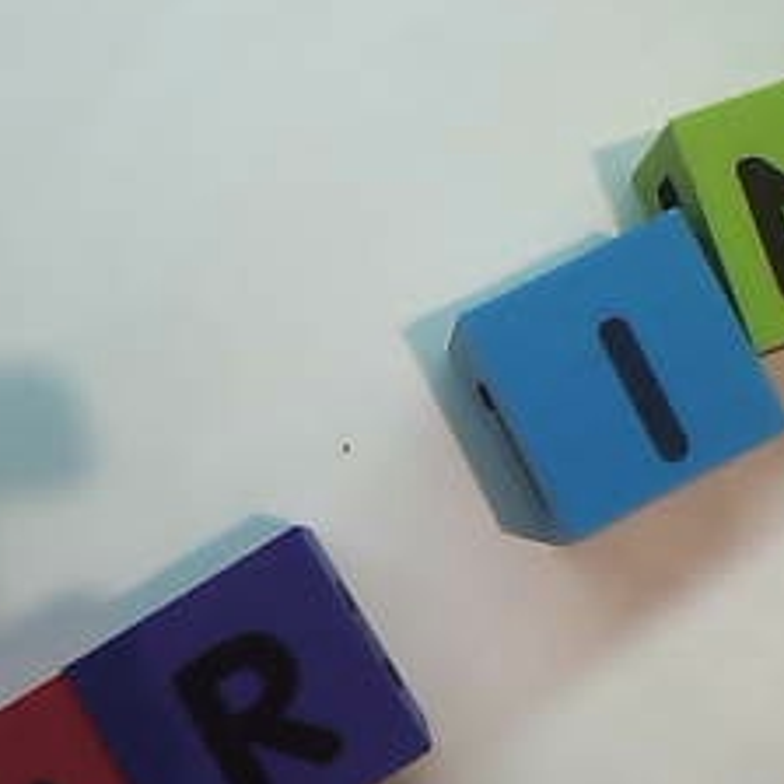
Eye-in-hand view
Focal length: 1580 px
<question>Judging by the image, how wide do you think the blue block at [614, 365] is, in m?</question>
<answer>0.051 metres</answer>
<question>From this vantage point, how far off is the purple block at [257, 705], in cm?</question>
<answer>29.8 centimetres</answer>
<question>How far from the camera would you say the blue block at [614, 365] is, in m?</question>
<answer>0.313 metres</answer>
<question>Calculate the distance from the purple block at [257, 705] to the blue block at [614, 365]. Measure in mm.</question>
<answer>94 millimetres</answer>
